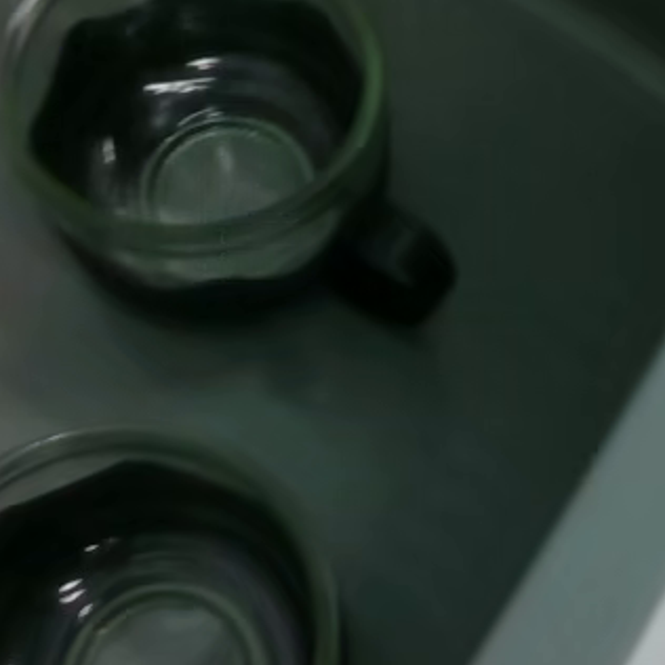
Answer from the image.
For a two-finger grasp, how wide is the black handle located at column 390, row 266?

0.025 m

I want to know how far the black handle located at column 390, row 266 is from the camera.
A. 0.265 m
B. 0.581 m

A

